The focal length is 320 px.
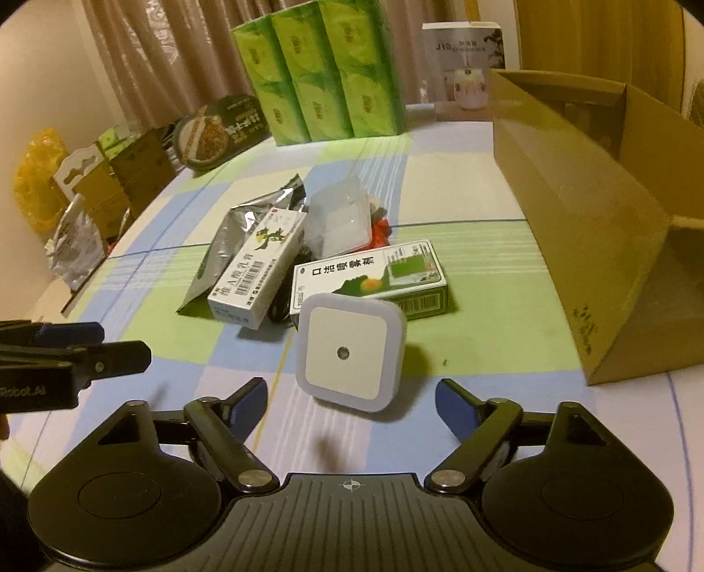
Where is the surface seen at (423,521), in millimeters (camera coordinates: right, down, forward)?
(12, 37, 46)

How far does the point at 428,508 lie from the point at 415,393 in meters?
0.15

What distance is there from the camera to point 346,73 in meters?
0.41

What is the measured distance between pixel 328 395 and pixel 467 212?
228 millimetres

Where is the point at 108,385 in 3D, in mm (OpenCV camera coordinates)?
(-236, 79, 250)

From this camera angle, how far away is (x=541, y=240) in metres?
0.24

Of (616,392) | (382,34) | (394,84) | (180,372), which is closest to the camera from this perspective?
(616,392)

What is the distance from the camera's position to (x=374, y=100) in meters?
0.44

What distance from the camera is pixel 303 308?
0.624 feet

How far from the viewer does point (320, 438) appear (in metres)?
0.19

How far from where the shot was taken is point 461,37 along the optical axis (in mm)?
360

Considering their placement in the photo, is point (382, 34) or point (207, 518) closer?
point (207, 518)

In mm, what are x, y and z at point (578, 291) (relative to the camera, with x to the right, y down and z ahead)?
(147, -8, 176)

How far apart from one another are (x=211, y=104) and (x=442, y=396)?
646 mm

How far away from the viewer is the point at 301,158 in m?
0.48

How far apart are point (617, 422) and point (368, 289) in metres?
0.19

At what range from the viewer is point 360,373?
0.18m

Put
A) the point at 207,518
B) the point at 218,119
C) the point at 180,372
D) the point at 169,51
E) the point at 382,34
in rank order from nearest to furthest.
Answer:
the point at 207,518 < the point at 180,372 < the point at 382,34 < the point at 218,119 < the point at 169,51

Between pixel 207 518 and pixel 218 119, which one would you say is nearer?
pixel 207 518

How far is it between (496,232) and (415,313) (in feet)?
0.41

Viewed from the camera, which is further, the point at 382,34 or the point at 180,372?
the point at 382,34

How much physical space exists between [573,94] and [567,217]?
24.8cm

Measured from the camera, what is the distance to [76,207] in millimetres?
796
